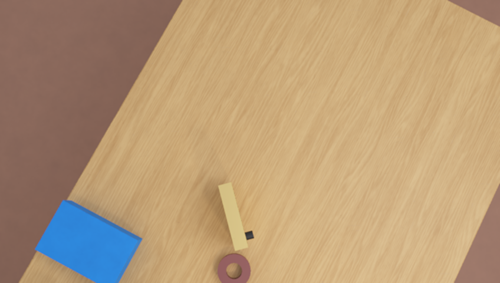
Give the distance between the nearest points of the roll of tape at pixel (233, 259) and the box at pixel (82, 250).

16.6 cm

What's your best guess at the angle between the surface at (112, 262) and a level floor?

0 degrees

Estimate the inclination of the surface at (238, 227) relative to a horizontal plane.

0 degrees

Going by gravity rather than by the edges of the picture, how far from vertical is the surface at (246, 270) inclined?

90 degrees

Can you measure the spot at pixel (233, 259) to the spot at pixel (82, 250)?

29.7 cm

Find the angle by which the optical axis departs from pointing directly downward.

8 degrees

